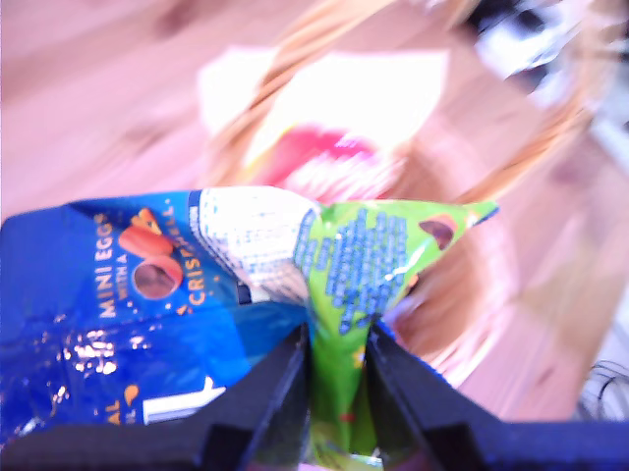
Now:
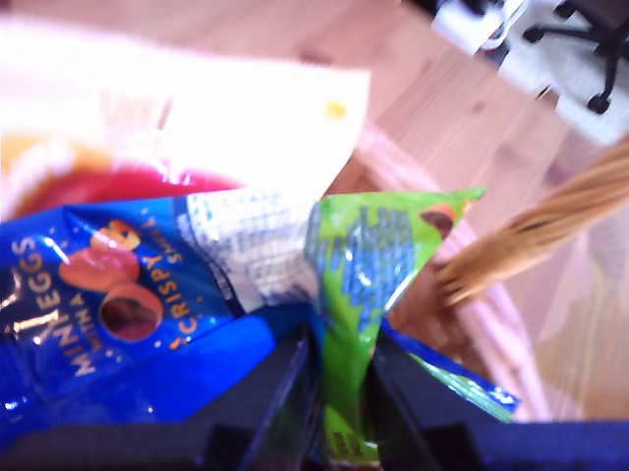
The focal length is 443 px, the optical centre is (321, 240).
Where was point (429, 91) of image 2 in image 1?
[463, 106]
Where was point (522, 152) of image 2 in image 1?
[532, 156]
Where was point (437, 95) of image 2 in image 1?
[469, 110]
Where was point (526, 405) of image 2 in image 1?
[513, 323]
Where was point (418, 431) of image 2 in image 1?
on the gripper
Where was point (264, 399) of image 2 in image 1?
on the gripper
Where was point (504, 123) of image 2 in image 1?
[520, 133]
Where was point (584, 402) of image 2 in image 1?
[557, 328]
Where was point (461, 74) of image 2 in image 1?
[489, 94]
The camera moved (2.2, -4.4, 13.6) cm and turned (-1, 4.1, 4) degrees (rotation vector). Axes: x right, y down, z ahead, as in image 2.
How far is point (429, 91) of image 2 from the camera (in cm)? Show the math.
Same point in image 1: (463, 106)
Lens distortion: small
With the camera's turn undone = (463, 106) rotated by (1, -4.1, -4) degrees = (420, 92)
Shift in x = 420 - 429 = -9 px, too small to triangulate
Depth by eye ≈ 38.7 cm
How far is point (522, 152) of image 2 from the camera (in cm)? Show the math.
Same point in image 1: (532, 156)
Lens distortion: small
With the camera's turn undone = (532, 156) rotated by (1, -4.1, -4) degrees = (489, 138)
Shift in x = 489 - 522 = -33 px
Pixels from centre = 489 - 321 = 168 px
Depth = (focal length · move right - pixels from centre · move ahead) / shift = (443 · 2.2 - 168 · 13.6) / (-33) = (974.6 - 2284.8) / (-33) = -1310.2 / (-33) = 39.7 cm
